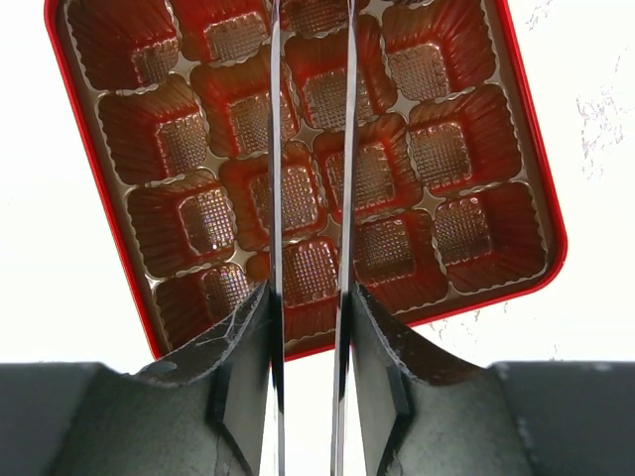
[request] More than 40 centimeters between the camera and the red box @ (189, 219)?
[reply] No
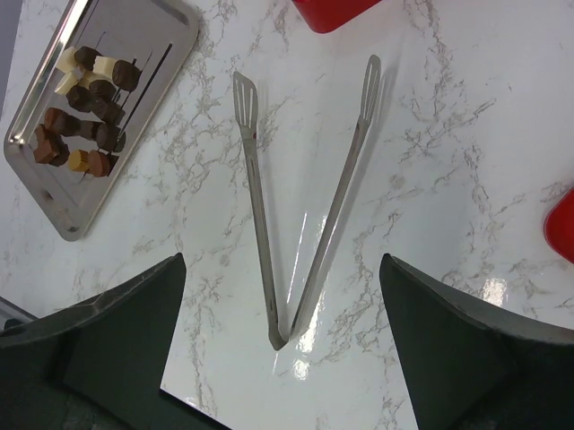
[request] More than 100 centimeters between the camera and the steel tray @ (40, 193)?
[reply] No
